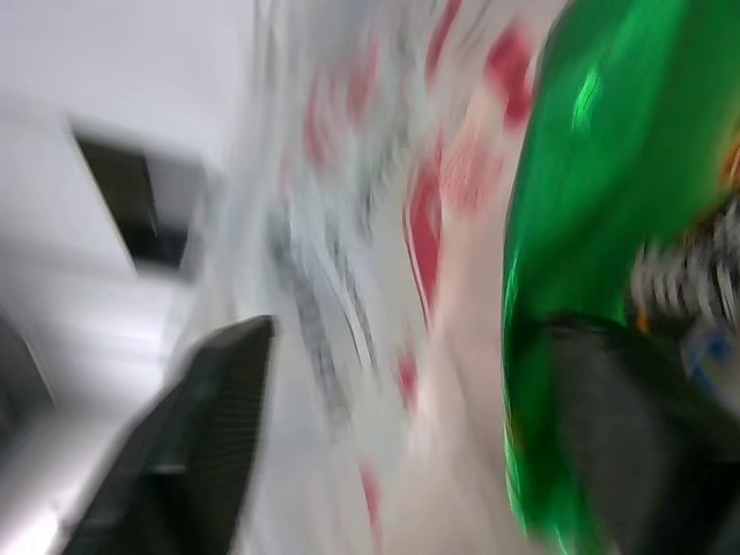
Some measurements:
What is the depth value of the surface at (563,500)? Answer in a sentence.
The z-distance from the camera to the surface at (563,500) is 3.8 inches.
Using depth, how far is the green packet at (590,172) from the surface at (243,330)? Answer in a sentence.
The real-world distance between the green packet at (590,172) and the surface at (243,330) is approximately 3.0 inches.
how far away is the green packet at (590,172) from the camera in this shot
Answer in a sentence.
The range from the camera to the green packet at (590,172) is 3.5 inches.
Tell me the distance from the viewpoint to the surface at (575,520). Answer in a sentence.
Relative to the camera, the surface at (575,520) sits at a depth of 3.7 inches.
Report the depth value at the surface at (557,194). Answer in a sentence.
The range from the camera to the surface at (557,194) is 3.6 inches.
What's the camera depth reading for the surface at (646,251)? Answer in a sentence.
The depth of the surface at (646,251) is 3.7 inches.
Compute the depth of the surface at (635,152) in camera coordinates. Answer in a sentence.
Measured from the camera, the surface at (635,152) is 3.5 inches away.
